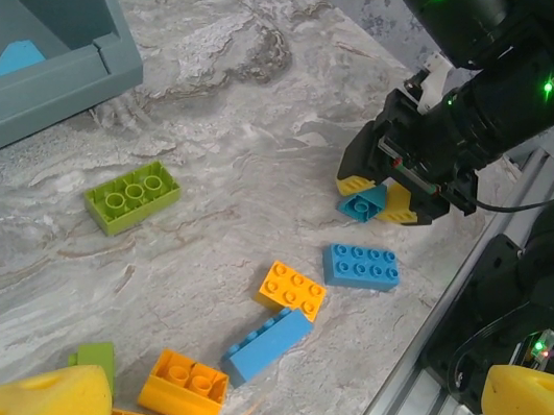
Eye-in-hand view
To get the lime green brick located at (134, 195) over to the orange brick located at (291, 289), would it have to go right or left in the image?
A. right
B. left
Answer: A
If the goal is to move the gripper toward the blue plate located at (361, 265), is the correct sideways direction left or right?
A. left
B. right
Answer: B
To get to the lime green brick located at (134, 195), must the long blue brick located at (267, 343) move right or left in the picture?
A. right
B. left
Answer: B
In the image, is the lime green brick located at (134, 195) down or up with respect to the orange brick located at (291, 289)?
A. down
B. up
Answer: B
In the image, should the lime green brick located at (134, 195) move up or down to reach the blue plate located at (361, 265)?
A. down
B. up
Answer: A
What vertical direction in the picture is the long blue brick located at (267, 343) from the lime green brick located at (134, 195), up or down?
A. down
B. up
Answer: A
